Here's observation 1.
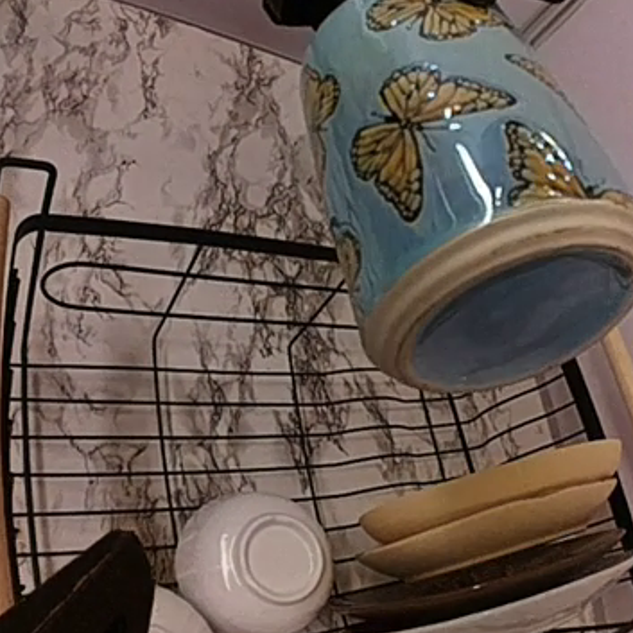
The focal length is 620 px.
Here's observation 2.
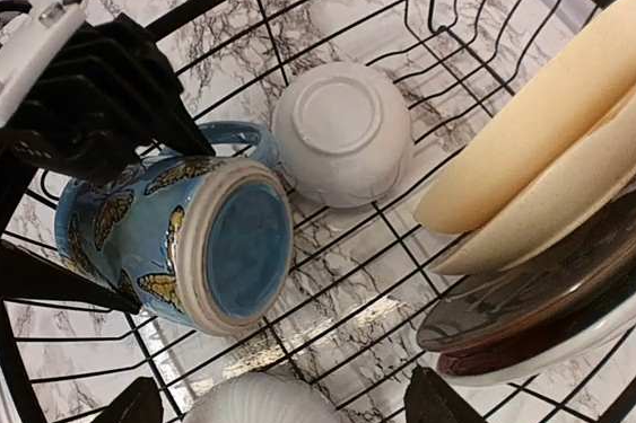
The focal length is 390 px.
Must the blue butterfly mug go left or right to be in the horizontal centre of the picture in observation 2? Right.
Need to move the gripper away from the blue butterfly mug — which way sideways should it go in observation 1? Left.
